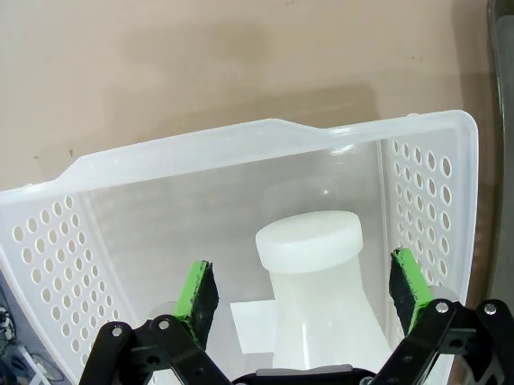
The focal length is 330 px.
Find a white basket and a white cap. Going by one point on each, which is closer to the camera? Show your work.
White basket: pixel (103, 240), depth ~ 18.6 cm
White cap: pixel (311, 241), depth ~ 13.6 cm
Compare the depths: 13.6 < 18.6
Answer: white cap
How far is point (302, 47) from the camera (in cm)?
16.4
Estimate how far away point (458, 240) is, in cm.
11.8
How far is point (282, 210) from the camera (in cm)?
18.7
